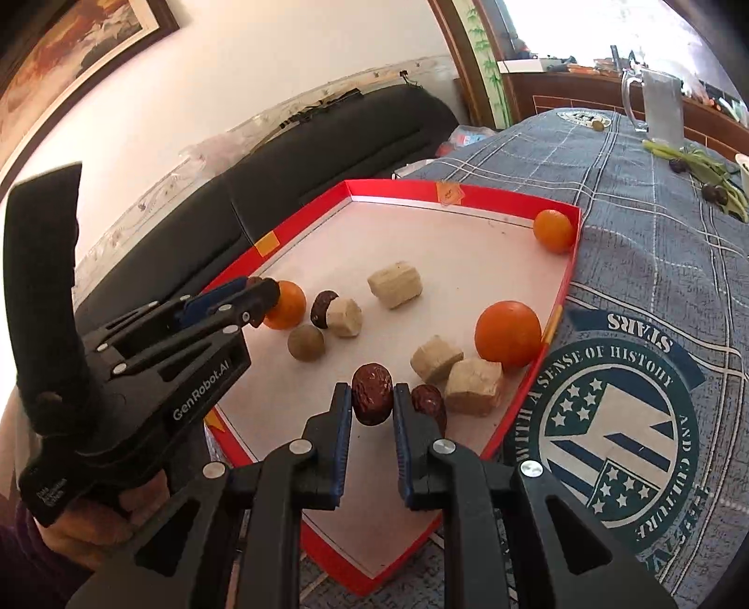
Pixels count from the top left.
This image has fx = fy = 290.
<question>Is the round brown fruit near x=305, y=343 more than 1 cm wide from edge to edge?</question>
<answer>Yes</answer>
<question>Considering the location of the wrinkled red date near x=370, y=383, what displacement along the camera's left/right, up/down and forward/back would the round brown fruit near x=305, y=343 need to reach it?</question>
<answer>Right by 3.8 cm, then down by 1.2 cm, then back by 4.8 cm</answer>
